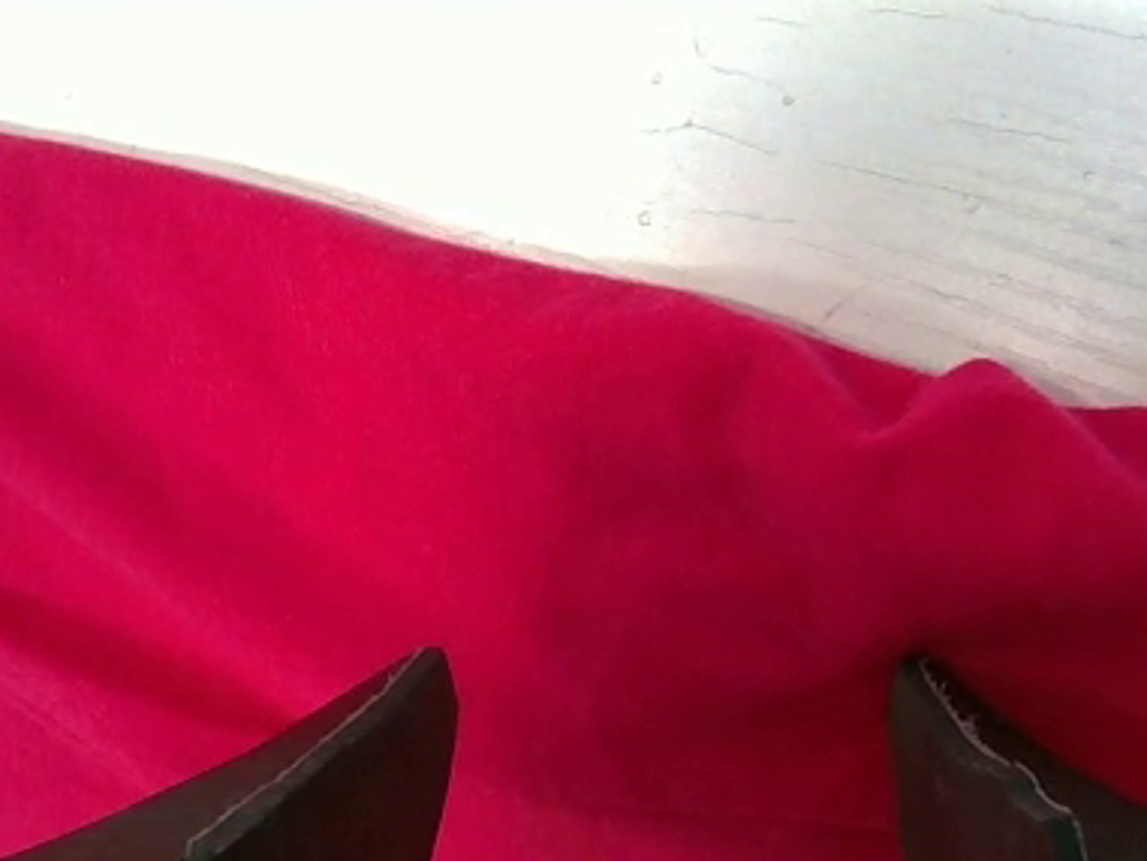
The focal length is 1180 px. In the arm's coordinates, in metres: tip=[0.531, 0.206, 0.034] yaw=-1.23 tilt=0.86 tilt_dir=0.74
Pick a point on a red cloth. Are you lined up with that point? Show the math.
Red cloth: at (660, 513)
Spot straight below the gripper: (694, 677)
Offset right in the image ≈ -0.005 m
Offset up in the image ≈ 0.021 m
Image right, in the arm's axes = (cos(yaw), sin(yaw)) = (cos(-1.23), sin(-1.23)) = (0.334, -0.942)
Image up, in the arm's axes = (-sin(yaw), cos(yaw)) = (0.942, 0.334)
Move = offset right × image right + offset up × image up = -0.005 × (0.334, -0.942) + 0.021 × (0.942, 0.334) = (0.018, 0.012) m
New position = tip + move = (0.531, 0.206) + (0.018, 0.012) = (0.549, 0.218) m
Distance to move = √(0.018² + 0.012²) = 0.022 m
Lined up (within 0.02 m)? 0.022 ≥ 0.02, so no
